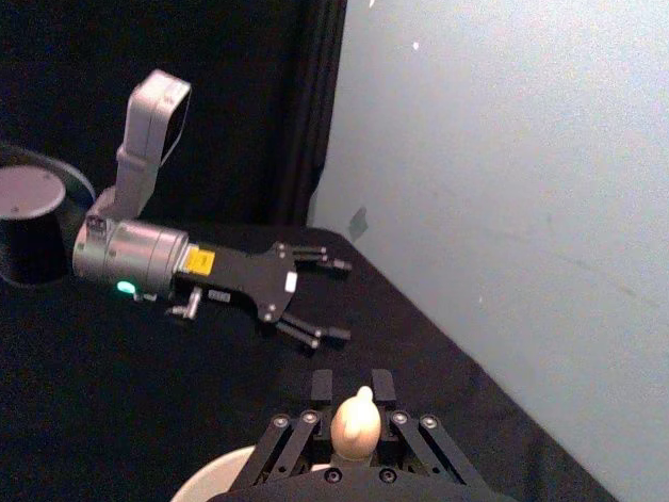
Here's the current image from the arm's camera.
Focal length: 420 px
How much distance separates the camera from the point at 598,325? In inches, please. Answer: 16.1 inches
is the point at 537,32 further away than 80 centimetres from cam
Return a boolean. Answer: false
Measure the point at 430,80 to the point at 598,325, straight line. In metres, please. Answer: 0.413 metres
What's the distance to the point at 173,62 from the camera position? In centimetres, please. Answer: 79.8 centimetres
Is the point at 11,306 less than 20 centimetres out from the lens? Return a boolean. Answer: false
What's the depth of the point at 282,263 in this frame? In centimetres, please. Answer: 36.9 centimetres
